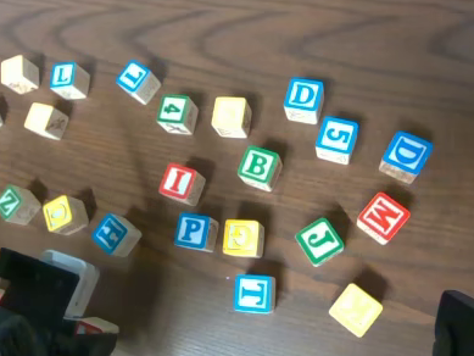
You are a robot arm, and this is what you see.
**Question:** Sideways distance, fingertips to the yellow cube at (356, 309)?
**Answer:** Right by 103 mm.

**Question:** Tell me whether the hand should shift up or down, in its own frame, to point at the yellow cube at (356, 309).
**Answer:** Down.

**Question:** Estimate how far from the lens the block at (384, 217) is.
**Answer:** 315 mm.

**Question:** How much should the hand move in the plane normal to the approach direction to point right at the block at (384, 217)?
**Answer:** Right by 128 mm and down by 78 mm.

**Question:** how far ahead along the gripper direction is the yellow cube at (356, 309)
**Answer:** 170 mm.

